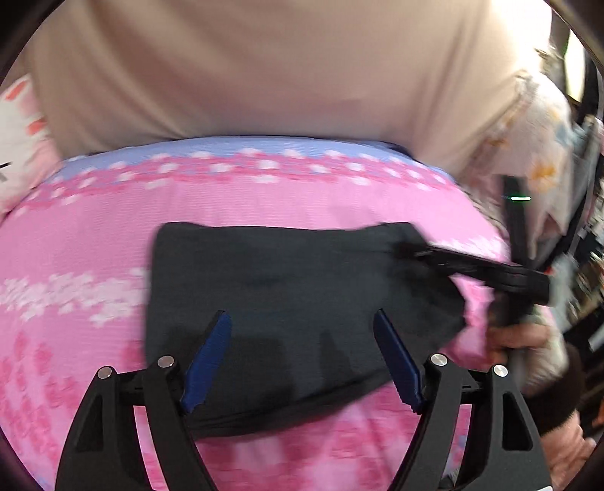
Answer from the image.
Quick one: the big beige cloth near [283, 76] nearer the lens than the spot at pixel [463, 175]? yep
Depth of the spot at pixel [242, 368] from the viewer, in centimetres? about 16.1 cm
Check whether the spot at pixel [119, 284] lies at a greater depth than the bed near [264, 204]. nope
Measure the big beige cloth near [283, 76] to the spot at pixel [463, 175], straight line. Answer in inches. about 25.7 in
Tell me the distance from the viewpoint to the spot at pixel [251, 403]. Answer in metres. about 0.144 m
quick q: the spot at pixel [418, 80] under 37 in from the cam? yep
